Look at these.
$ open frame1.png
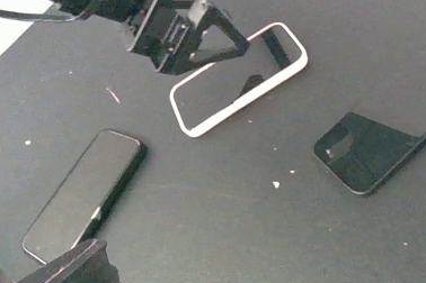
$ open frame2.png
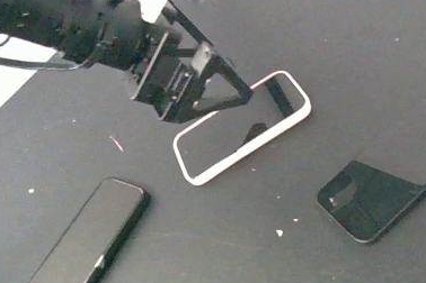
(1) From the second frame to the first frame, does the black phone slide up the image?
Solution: Yes.
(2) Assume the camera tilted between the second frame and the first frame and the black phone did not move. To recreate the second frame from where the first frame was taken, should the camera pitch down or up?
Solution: Up.
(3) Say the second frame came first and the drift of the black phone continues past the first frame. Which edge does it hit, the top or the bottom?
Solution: The top.
